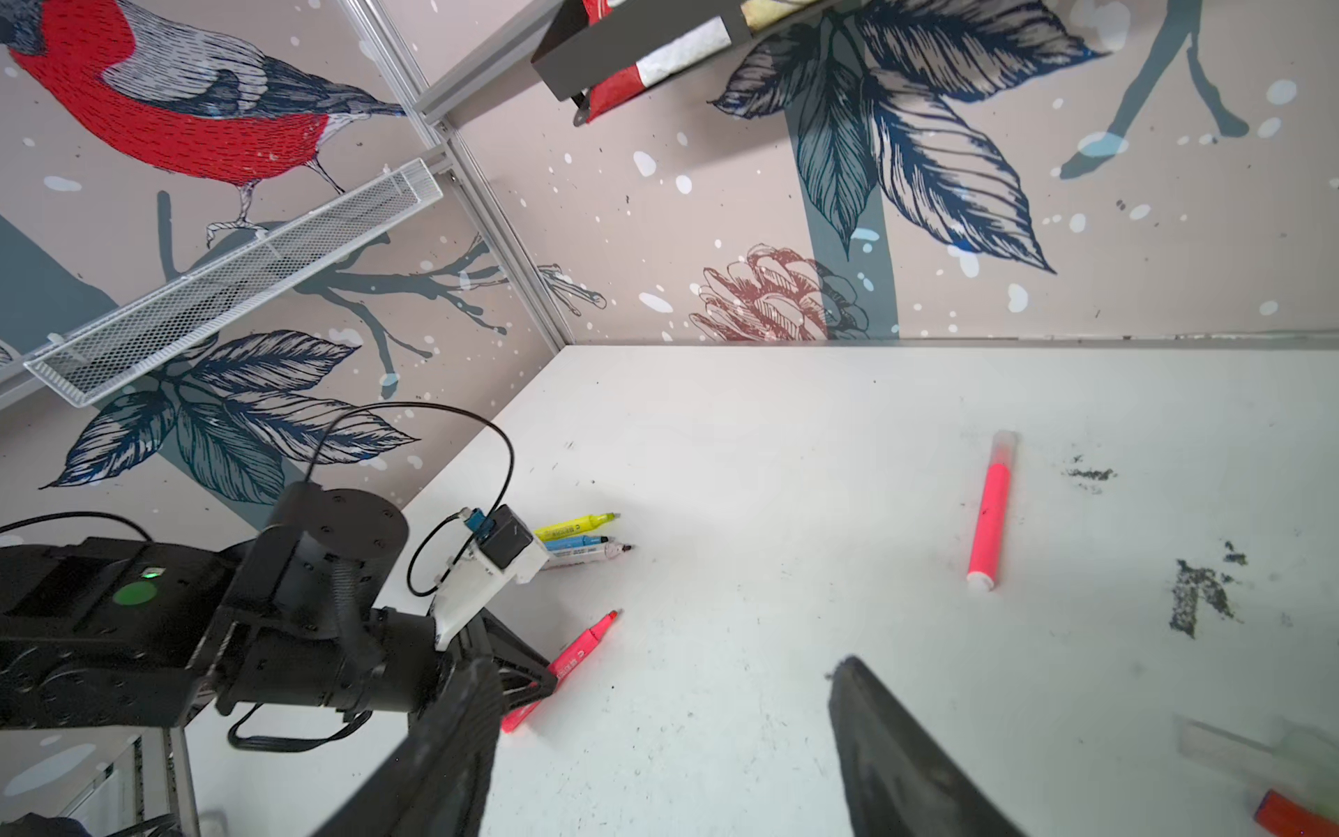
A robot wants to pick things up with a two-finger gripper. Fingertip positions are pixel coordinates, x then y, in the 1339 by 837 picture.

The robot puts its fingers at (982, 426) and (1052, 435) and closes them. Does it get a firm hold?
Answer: No

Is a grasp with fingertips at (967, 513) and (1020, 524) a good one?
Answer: Yes

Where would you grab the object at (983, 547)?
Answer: [[968, 497], [1027, 508]]

